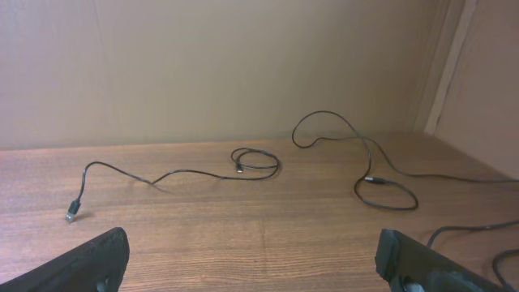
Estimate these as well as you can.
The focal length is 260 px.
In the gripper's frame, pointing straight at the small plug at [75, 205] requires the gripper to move down.
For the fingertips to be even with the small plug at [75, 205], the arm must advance 23.6 cm.
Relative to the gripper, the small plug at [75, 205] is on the left.
